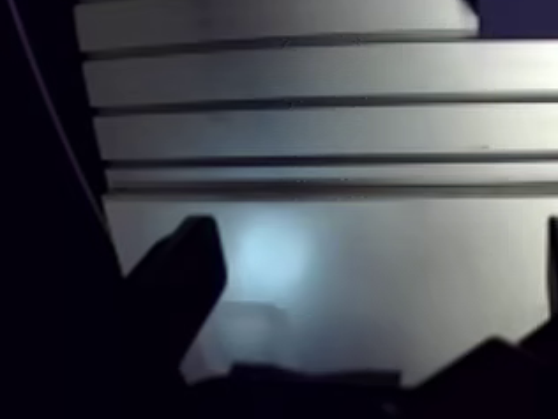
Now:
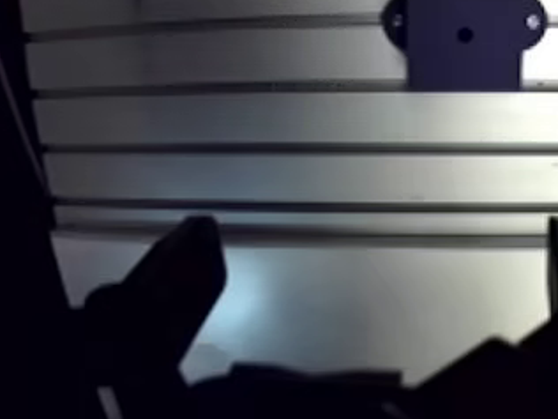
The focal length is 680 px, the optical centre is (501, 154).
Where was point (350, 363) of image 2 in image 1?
[411, 316]
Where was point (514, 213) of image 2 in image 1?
out of view
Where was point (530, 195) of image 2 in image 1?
out of view
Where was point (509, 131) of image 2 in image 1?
out of view
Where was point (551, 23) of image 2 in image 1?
out of view
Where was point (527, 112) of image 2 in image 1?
out of view
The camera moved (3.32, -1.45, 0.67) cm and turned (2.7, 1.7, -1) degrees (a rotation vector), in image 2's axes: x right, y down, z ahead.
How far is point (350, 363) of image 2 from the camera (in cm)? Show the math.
In image 1: (411, 316)
Lens distortion: too large to triangulate
Depth: about 57.4 cm
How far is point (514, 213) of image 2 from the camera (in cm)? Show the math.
In image 1: out of view, so can't triangulate
Depth: about 54.6 cm
